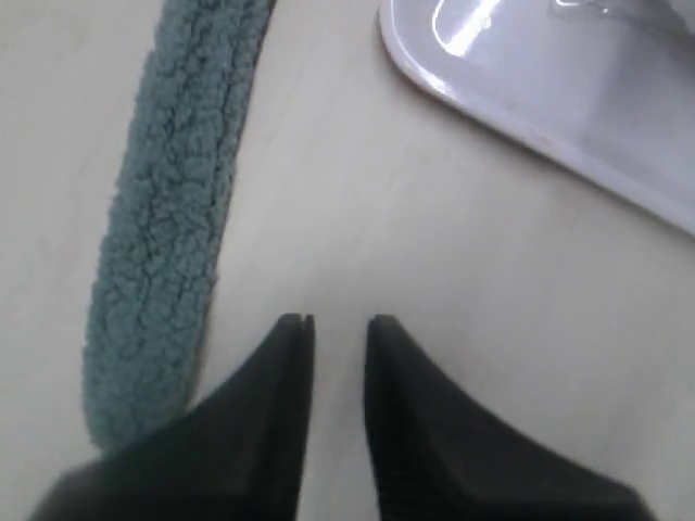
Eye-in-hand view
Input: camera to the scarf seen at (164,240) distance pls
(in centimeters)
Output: 17.9
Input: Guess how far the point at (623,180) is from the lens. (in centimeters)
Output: 18.5
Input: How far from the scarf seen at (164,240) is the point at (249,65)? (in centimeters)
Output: 6.8
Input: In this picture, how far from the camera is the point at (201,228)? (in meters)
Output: 0.181
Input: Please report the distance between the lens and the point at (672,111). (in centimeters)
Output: 18.9
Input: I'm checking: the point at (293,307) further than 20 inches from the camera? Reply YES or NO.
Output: NO
